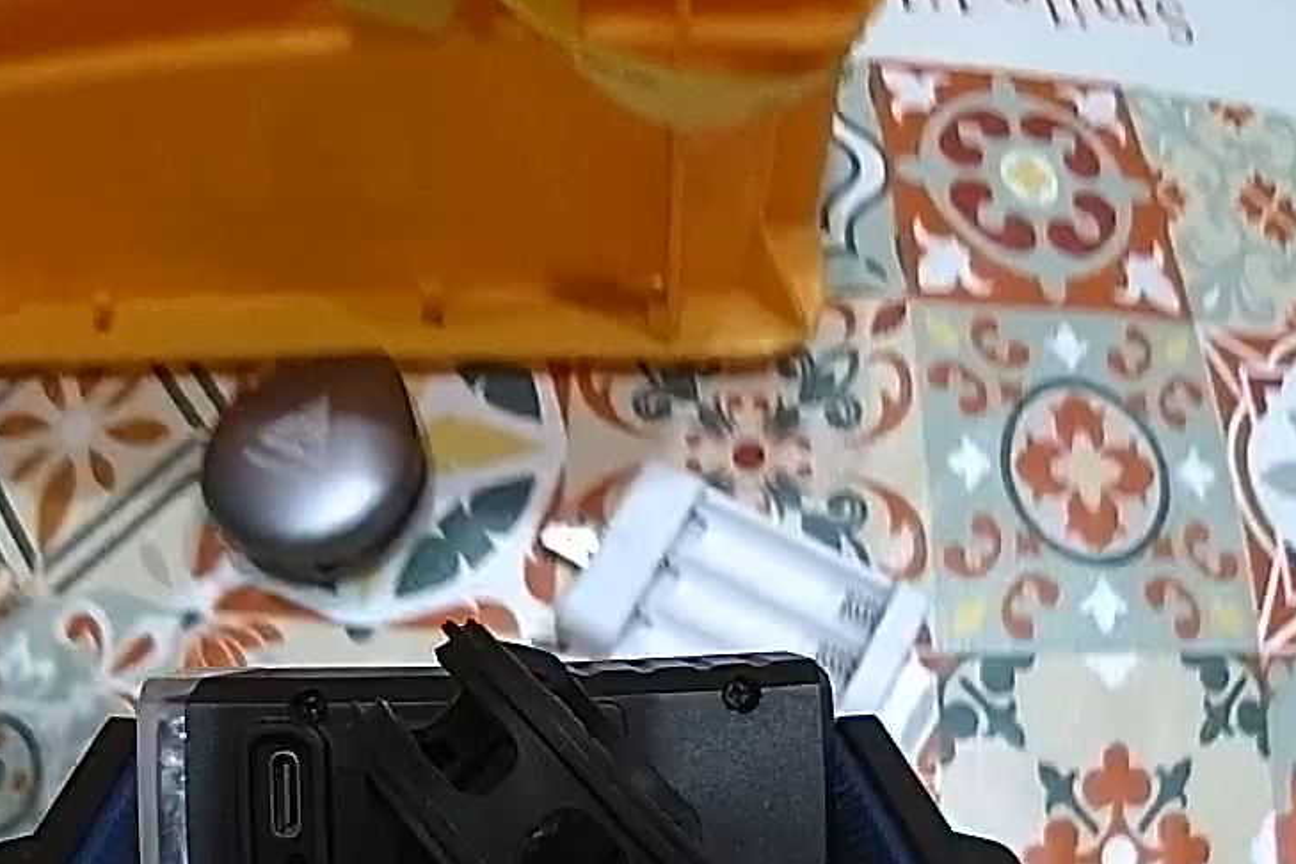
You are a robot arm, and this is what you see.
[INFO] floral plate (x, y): No floral plate in this image.
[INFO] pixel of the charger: [724, 591]
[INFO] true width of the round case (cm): 5
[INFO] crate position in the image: [296, 118]
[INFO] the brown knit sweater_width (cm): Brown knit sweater not visible.
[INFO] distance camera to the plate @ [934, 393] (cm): Not found.
